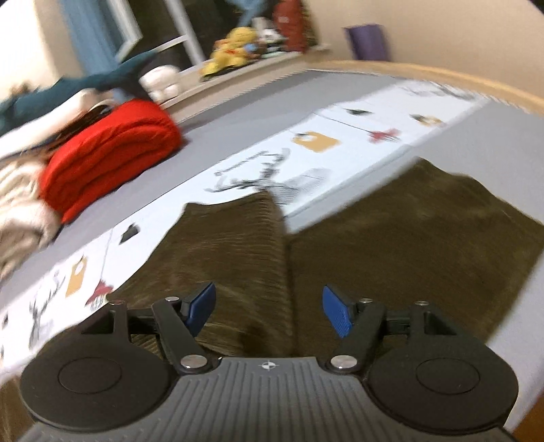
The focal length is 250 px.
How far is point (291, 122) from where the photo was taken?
25.05 inches

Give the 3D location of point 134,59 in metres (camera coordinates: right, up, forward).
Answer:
(-0.516, 0.643, 0.697)

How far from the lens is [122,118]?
69.1cm

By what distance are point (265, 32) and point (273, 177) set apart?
1.315 m

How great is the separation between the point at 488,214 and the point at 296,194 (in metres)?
0.283

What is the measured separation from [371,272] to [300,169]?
0.257 metres

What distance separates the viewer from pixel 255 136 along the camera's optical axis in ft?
2.131

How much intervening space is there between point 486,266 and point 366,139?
33.8cm

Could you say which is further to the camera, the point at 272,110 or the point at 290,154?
the point at 272,110

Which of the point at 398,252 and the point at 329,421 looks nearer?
the point at 329,421

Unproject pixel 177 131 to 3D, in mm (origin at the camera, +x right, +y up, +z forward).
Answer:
(-323, 338, 788)

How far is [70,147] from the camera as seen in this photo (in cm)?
64.7

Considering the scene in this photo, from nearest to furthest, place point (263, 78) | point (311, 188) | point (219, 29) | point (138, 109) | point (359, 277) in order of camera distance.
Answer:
point (359, 277) < point (311, 188) < point (138, 109) < point (263, 78) < point (219, 29)

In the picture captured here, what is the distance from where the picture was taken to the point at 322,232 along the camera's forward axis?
30.3 centimetres

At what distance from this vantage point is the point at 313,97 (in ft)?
2.478

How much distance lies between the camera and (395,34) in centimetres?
87.8

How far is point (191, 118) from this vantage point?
117.6 centimetres

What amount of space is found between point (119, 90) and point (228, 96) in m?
0.596

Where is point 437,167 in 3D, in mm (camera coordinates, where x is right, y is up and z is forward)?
(256, 95, 321)

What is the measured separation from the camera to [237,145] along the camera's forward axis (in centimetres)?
64.1

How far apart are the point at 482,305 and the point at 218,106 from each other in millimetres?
1314

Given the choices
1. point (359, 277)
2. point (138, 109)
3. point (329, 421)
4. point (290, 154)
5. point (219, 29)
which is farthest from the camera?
point (219, 29)

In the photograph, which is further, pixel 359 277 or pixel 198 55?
pixel 198 55
